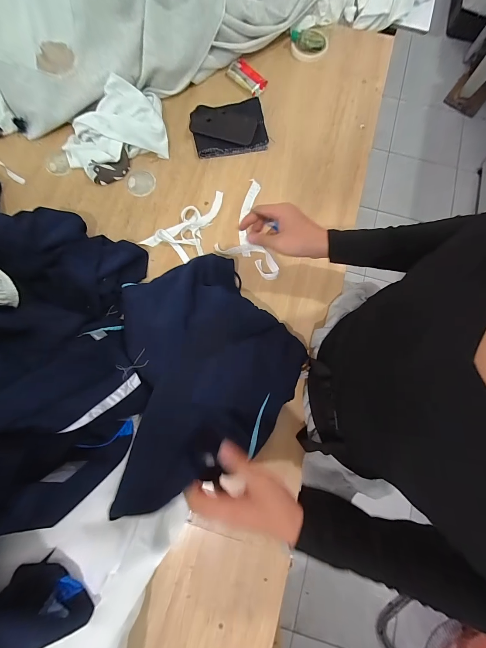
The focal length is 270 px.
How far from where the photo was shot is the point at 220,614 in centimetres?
46.6

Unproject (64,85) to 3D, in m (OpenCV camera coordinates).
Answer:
(-0.393, -0.525, 0.597)

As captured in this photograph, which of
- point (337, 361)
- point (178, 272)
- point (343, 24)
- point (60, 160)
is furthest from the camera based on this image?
point (343, 24)

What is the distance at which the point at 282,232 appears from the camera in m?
0.458

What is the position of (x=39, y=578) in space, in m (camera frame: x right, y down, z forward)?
(-0.234, 0.293, 0.312)

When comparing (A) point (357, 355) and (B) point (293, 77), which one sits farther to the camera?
(B) point (293, 77)

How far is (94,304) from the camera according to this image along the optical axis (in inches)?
21.58

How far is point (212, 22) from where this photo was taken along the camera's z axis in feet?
2.029

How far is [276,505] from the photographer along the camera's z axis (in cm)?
34.3

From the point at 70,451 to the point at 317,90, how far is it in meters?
0.933

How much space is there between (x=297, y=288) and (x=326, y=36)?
687 mm

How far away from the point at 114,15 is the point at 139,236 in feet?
1.519

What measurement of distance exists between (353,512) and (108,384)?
0.407m

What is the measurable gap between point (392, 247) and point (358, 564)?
0.457 m

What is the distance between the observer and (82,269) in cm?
54.9

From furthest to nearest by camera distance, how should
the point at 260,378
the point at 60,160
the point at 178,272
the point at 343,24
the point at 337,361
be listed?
the point at 343,24
the point at 60,160
the point at 178,272
the point at 260,378
the point at 337,361

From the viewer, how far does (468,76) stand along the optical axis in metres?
1.632

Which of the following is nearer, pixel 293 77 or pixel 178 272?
pixel 178 272

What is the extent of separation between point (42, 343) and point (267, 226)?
41.3cm

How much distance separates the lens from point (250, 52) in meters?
0.681

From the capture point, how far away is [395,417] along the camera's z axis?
0.951 ft

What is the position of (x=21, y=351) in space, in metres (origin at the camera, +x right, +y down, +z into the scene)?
(-0.303, 0.038, 0.370)

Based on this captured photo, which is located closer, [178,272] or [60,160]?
[178,272]
